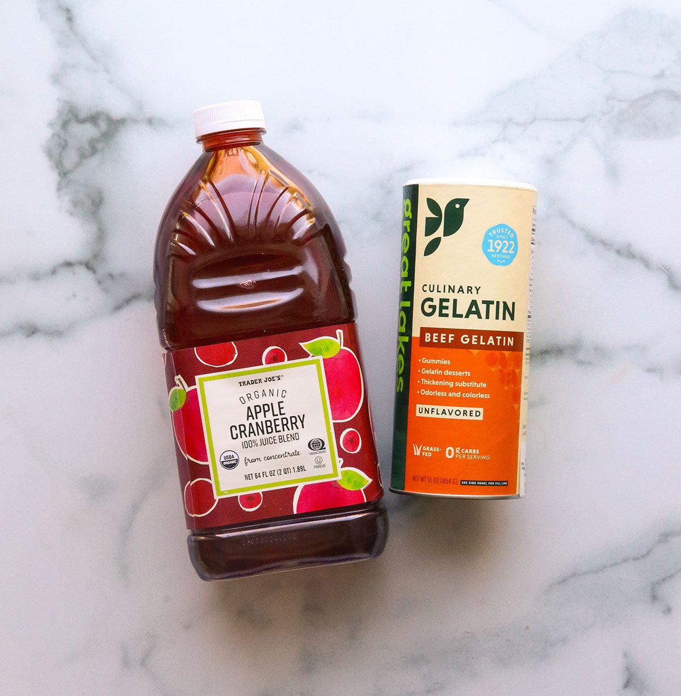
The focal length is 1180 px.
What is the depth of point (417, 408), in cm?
71.0
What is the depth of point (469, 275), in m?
0.695
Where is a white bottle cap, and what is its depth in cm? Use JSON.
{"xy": [228, 117], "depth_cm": 70.4}
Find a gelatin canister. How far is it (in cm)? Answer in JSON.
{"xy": [462, 338], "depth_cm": 69.9}
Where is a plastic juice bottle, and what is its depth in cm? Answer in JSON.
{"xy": [261, 363], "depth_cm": 69.8}
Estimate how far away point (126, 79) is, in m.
0.776
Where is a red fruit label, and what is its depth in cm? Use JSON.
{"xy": [272, 426], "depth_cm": 70.1}
